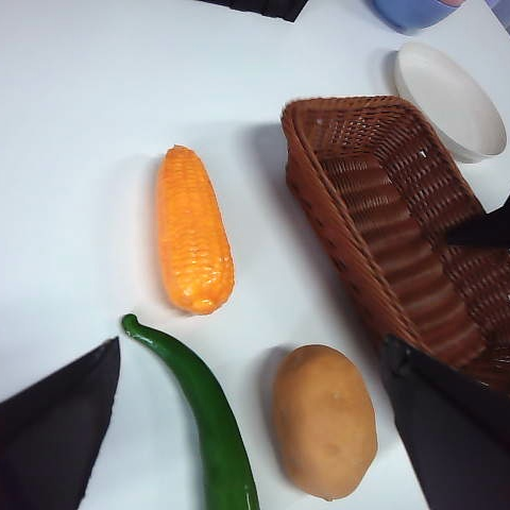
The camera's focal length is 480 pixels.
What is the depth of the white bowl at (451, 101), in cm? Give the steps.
Actual size ≈ 20.0 cm
Edges: (400, 48), (498, 154)
Apparent size = √((498 - 400)² + (154 - 48)²) = 144 px
Depth = focal length · actual size / apparent size = 480 · 20.0 / 144 = 66.7 cm
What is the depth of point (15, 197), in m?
0.33
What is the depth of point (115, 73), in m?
0.42
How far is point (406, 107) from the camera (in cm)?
46.6
